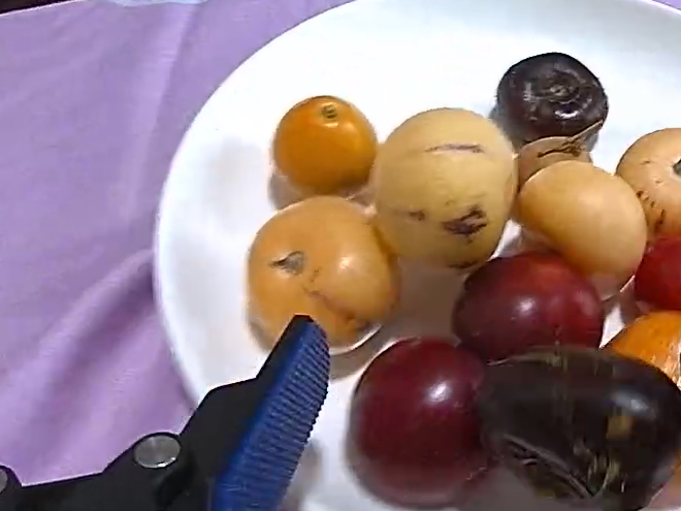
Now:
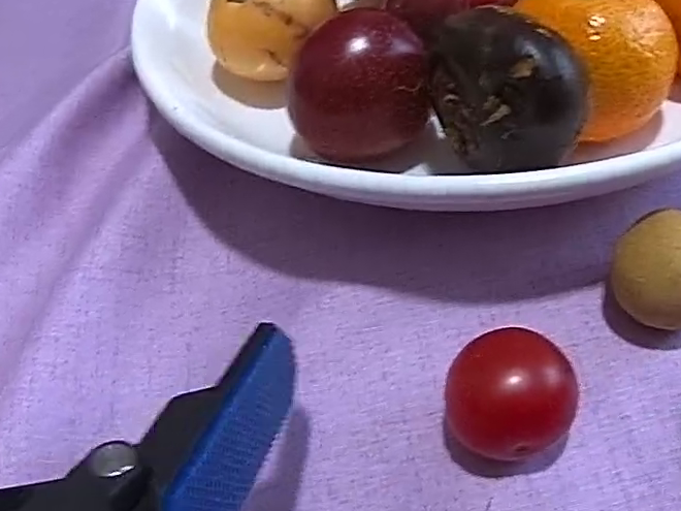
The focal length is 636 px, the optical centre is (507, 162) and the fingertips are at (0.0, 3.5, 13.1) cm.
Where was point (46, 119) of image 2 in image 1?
[56, 329]
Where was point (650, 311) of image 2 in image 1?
out of view
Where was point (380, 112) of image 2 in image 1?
[451, 468]
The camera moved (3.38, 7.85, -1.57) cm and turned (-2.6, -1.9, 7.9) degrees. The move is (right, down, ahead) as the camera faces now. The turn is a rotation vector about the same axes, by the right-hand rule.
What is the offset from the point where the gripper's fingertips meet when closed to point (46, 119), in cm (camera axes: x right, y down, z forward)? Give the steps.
Match in image 1: (56, 329)
Lens distortion: too large to triangulate
Estimated depth ≈ 18.1 cm
Right of the camera ≈ -16.3 cm
Down from the camera ≈ -1.5 cm
Offset = (right, down, depth) - fingertips = (-16.3, -1.5, 18.1) - (0.0, 3.5, 13.1) = (-16.3, -5.0, 5.0) cm
Between the fingers? no
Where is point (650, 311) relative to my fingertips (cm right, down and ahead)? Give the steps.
Match in image 1: out of view, so can't triangulate
Estimated depth ≈ 13.7 cm
Right of the camera = (x - centre x) * depth / focal length = (650 - 507) * 13.7 / 636 = 3.1 cm
Down from the camera = (y - centre y) * depth / focal length = (311 - 162) * 13.7 / 636 = 3.2 cm
Offset = (right, down, depth) - fingertips = (3.1, 3.2, 13.7) - (0.0, 3.5, 13.1) = (3.1, -0.3, 0.6) cm
Between the fingers? maybe
